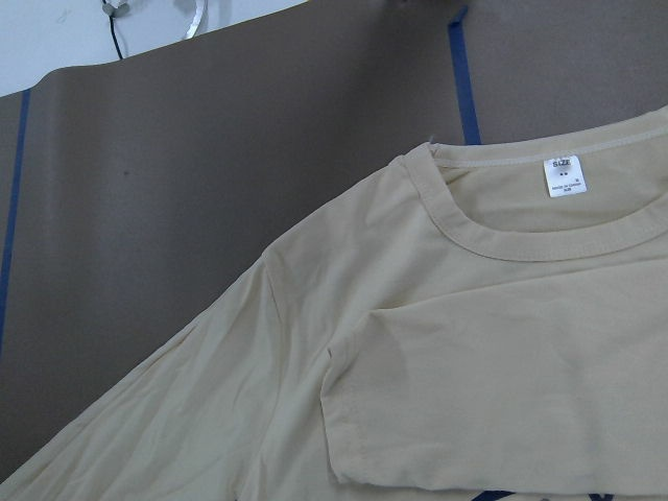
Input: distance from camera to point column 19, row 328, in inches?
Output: About 15.4 inches.
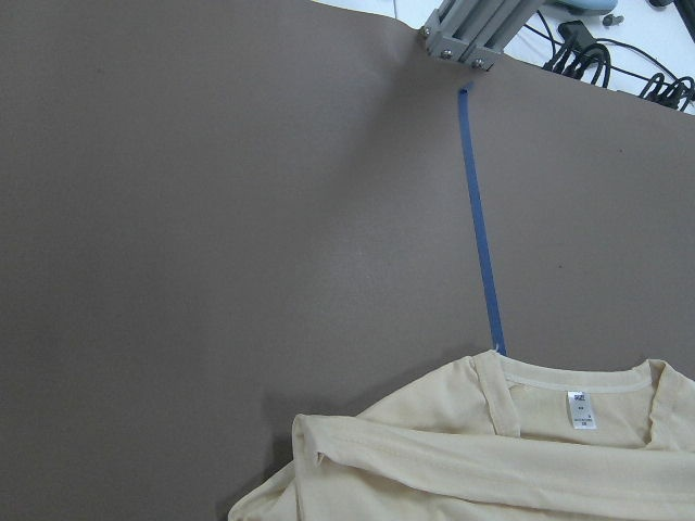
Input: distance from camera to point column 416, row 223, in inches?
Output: About 14.6 inches.
